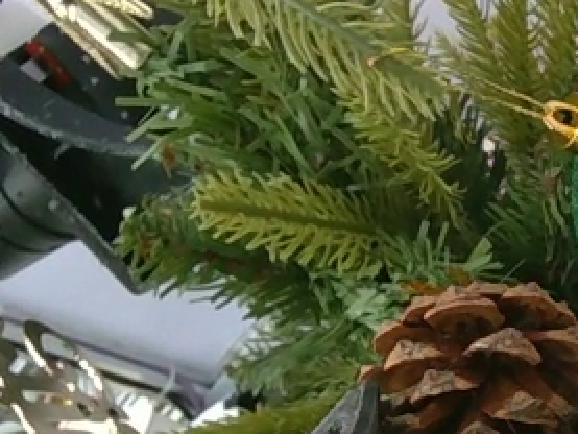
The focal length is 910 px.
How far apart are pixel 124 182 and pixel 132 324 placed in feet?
1.931

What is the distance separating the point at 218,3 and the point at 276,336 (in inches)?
6.27

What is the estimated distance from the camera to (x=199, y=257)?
23.9 cm

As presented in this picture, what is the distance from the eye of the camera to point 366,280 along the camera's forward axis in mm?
229

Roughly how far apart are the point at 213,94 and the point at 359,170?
0.037 m

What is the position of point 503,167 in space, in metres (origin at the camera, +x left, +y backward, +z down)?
(-0.049, -0.202, -0.011)

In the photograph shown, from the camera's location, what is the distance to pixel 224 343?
96.4 centimetres

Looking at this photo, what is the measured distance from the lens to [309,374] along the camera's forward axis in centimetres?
29.4

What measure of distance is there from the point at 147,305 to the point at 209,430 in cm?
69.8

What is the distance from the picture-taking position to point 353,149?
8.33 inches

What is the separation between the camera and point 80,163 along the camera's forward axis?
37.4 centimetres

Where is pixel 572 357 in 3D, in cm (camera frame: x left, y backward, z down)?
(-4.5, -13.8, 2.2)

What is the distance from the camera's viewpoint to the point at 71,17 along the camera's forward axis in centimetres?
21.9

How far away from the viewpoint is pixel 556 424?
137 mm

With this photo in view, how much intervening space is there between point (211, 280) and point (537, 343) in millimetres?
118

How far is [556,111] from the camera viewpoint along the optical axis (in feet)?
0.557

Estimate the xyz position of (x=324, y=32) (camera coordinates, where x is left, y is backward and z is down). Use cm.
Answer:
(-0.7, -16.3, -3.2)

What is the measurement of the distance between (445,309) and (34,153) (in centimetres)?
26.1
